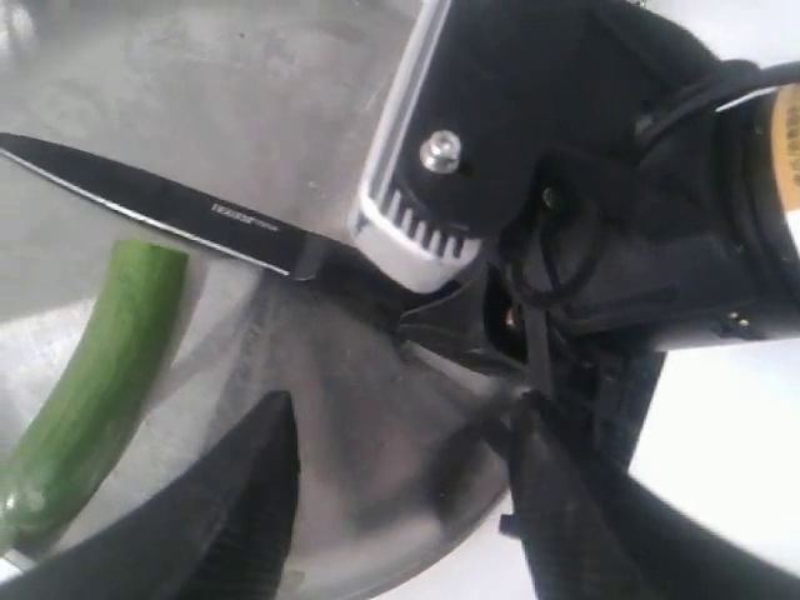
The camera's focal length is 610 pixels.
Input: vector from the fingertips to the blade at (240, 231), camera axes (x right, y down, z forward), in centimetres?
Output: (-6.1, -4.7, 11.3)
Input: camera frame (x right, y down, z forward): where is the vegetable relative to the fingertip point, in centimetres?
Output: (-9.7, 1.5, 7.0)
